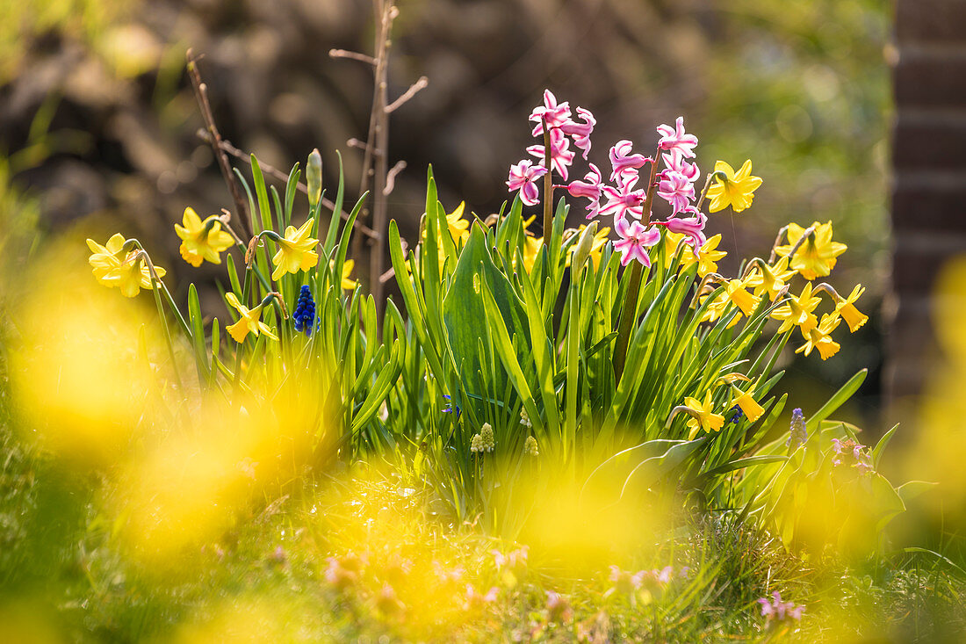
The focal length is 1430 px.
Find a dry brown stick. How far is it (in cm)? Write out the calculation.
Position in the image: (215, 142)
Edges: (186, 51), (250, 237)
Span in the image = √((250 − 186)² + (237 − 51)²) = 197 px
True span ≈ 15.1 cm
Depth = focal length × true span / span in the image = 1430 × 15.1 / 197 = 109.6 cm
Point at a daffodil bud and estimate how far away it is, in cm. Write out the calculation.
Position in the image: (314, 178)
Edges: (313, 209), (316, 148)
Span in the image = √((316 − 313)² + (209 − 148)²) = 61 px
True span ≈ 4.4 cm
Depth = focal length × true span / span in the image = 1430 × 4.4 / 61 = 103.1 cm
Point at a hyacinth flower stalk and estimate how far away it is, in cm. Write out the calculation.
Position in the image: (635, 282)
Edges: (617, 379), (658, 147)
Span in the image = √((658 − 617)² + (379 − 147)²) = 236 px
True span ≈ 15.6 cm
Depth = focal length × true span / span in the image = 1430 × 15.6 / 236 = 94.5 cm
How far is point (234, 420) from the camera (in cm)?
95.0
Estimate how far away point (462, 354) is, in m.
0.97
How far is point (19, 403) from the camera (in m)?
0.92
